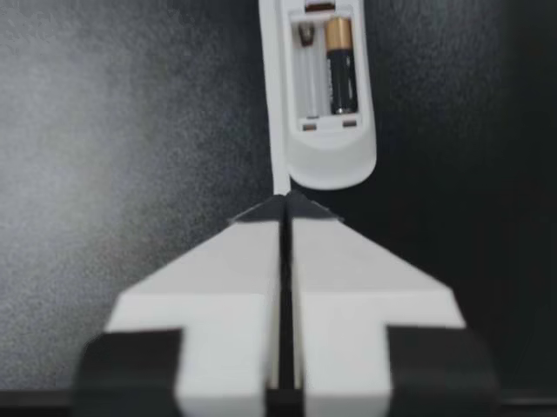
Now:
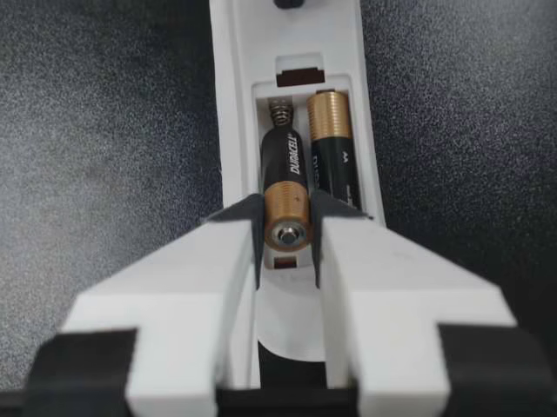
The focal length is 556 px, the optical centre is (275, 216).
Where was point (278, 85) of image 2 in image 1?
[305, 12]
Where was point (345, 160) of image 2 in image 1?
[348, 64]
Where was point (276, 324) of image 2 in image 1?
[303, 168]
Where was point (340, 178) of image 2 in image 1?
[344, 76]
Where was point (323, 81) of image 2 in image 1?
[334, 9]
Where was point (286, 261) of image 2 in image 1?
[310, 127]
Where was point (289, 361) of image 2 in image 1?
[309, 194]
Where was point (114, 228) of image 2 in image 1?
[194, 109]
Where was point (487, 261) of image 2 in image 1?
[437, 132]
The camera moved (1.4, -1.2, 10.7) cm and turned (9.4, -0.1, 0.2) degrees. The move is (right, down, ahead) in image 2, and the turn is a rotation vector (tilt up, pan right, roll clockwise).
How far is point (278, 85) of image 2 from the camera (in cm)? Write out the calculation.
Same point in image 1: (305, 12)
Lens distortion: small
Without the rotation = (305, 12) rotated by (-9.4, 0.1, -0.2) degrees = (304, 110)
Disparity in x = 304 - 278 = 26 px
Pixels from centre = 304 - 275 = 29 px
Depth = (focal length · move right - pixels from centre · move ahead) / disparity = (556 · 1.4 - 29 · 10.7) / 26 = (778.4 - 310.3) / 26 = 468.1 / 26 = 18.0 cm
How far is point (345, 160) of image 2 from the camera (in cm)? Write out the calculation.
Same point in image 1: (348, 64)
Lens distortion: small
Without the rotation = (348, 64) rotated by (-9.4, 0.1, -0.2) degrees = (346, 158)
Disparity in y = 158 - 160 = -2 px, too small to triangulate
Depth ≈ 17.3 cm
